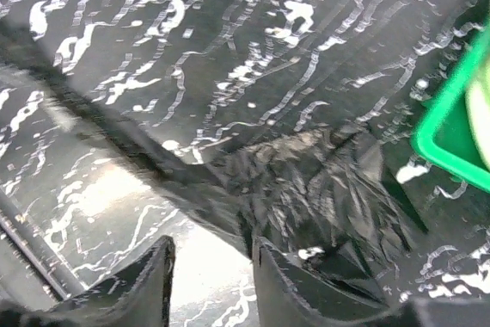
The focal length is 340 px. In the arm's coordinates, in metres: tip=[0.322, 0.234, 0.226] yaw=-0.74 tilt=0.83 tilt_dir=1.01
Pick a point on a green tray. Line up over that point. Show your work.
Green tray: at (443, 138)
Going straight down, the gripper lands at: (254, 209)
Gap right in the picture ≈ 0.179 m
Gap up in the picture ≈ 0.070 m
Picture right, in the arm's axes = (cos(yaw), sin(yaw)) = (cos(-0.74), sin(-0.74)) = (0.738, -0.674)
Picture up, in the arm's axes = (-sin(yaw), cos(yaw)) = (0.674, 0.738)
Move = gap right × picture right + gap up × picture up = 0.179 × (0.738, -0.674) + 0.070 × (0.674, 0.738) = (0.179, -0.069) m
New position = tip + move = (0.322, 0.234) + (0.179, -0.069) = (0.501, 0.165) m
Distance to move = √(0.179² + (-0.069)²) = 0.192 m
Lined up before moving (within 0.02 m)? 0.192 ≥ 0.02, so no
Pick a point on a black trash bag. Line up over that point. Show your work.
Black trash bag: at (321, 188)
Going straight down, the gripper lands at: (254, 209)
Gap right in the picture ≈ 0.068 m
Gap up in the picture ≈ 0.022 m
Picture right, in the arm's axes = (cos(yaw), sin(yaw)) = (cos(-0.74), sin(-0.74)) = (0.738, -0.674)
Picture up, in the arm's axes = (-sin(yaw), cos(yaw)) = (0.674, 0.738)
Move = gap right × picture right + gap up × picture up = 0.068 × (0.738, -0.674) + 0.022 × (0.674, 0.738) = (0.065, -0.030) m
New position = tip + move = (0.322, 0.234) + (0.065, -0.030) = (0.387, 0.204) m
Distance to move = √(0.065² + (-0.030)²) = 0.072 m
Lined up before moving (within 0.02 m)? 0.072 ≥ 0.02, so no
